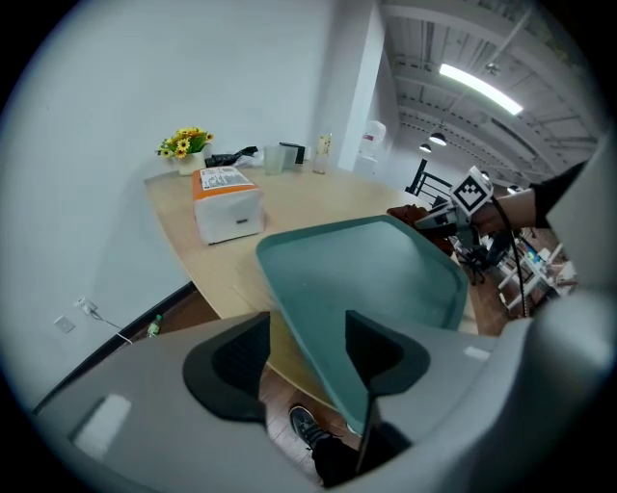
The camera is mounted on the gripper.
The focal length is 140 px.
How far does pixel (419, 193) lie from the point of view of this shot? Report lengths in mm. 3133 mm
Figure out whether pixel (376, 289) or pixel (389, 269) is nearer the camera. pixel (376, 289)
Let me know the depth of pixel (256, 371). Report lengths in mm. 69 mm
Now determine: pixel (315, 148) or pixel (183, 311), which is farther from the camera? pixel (315, 148)
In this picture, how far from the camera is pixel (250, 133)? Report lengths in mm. 659 mm
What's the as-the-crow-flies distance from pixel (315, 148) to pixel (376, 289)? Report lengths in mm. 1398 mm
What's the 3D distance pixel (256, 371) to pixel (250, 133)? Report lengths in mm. 950 mm
